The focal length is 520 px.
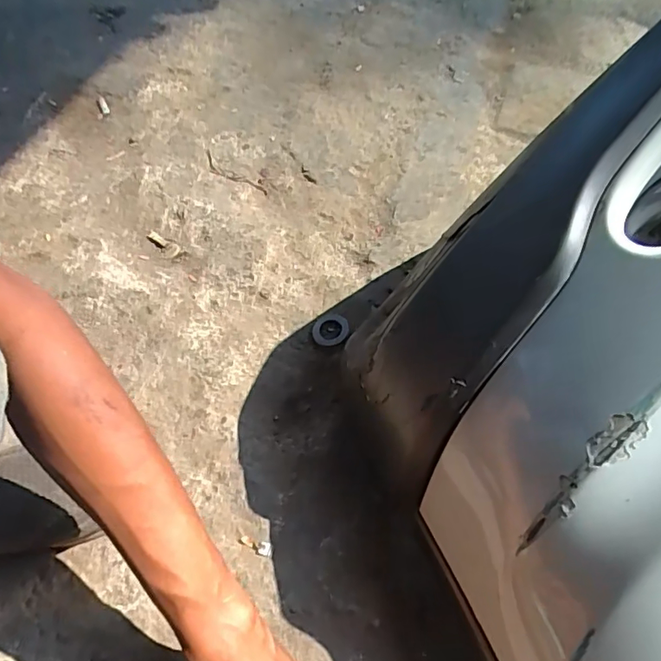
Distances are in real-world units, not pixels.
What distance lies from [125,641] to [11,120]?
2.463ft

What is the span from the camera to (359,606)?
484mm

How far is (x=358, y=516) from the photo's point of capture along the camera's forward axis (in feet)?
1.694

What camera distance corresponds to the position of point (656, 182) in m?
0.373

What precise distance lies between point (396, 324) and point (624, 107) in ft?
0.750

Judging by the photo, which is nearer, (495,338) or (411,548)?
(495,338)

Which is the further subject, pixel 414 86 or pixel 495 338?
pixel 414 86

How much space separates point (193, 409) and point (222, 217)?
0.276m

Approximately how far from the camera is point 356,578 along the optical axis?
0.492 m

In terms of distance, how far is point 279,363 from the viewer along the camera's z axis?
61.7 centimetres

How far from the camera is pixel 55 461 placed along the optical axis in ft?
1.082

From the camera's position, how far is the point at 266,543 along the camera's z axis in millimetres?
504

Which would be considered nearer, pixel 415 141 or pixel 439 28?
pixel 415 141

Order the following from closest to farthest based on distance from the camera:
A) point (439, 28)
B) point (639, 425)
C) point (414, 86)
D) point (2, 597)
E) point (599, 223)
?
point (639, 425), point (599, 223), point (2, 597), point (414, 86), point (439, 28)

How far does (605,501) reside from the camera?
1.069ft

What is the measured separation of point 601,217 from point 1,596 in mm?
617

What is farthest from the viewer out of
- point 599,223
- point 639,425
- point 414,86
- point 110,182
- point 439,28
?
point 439,28

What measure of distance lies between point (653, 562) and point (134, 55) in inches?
38.34

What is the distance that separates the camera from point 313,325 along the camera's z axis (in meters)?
0.632

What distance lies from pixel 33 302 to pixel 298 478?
0.313 meters

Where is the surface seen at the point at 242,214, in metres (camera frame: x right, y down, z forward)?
(-0.121, -0.159, 0.720)

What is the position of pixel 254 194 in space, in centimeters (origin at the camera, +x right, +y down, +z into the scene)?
(-10.9, -19.5, 74.8)

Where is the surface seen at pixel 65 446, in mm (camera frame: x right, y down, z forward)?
(-165, 72, 325)
